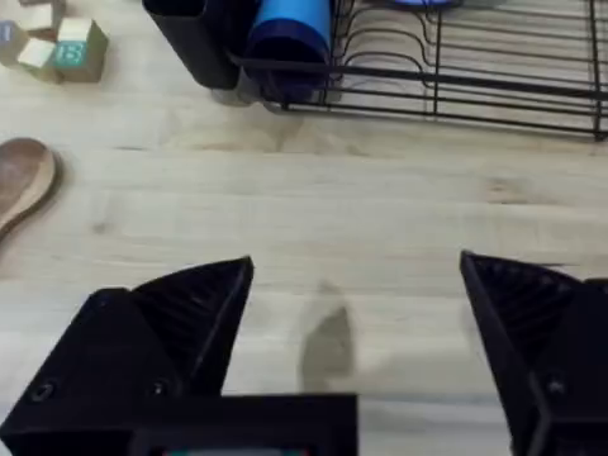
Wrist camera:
Please tell me the depth of the spoon at [1, 208] as seen from the camera. -> Around 468 mm
Please compute the straight-line distance between pixel [580, 101] and the spoon at [1, 208]. -> Around 582 mm
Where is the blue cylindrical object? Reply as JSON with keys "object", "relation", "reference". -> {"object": "blue cylindrical object", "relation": "in", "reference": "black rack"}
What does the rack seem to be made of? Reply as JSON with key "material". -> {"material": "metal wire"}
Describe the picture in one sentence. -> A black gripper reaches over a light wood surface with a black dish rack at the top, and a wooden spoon and some small letter blocks on the left.
